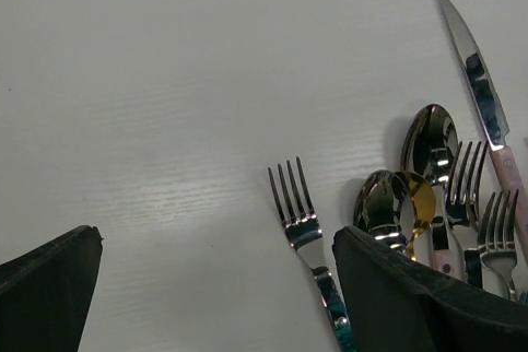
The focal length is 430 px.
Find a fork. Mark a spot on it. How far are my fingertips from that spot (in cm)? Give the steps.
Where the fingertips would meet: at (216, 232), depth ~ 14.9 cm
Fork: at (496, 250), depth ~ 28.7 cm
Forward = object depth - fingertip depth = 28.7 - 14.9 = 13.8 cm
Right of the fingertips ~ 18.4 cm
Down from the fingertips ~ 2.8 cm
Distance = sqrt(forward**2 + right**2 + down**2) = sqrt(13.8**2 + 18.4**2 + 2.8**2) = 23.2 cm
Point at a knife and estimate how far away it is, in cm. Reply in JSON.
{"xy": [482, 89], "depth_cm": 29.7}
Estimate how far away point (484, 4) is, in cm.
30.5
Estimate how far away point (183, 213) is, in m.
0.283
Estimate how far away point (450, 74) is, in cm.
29.9
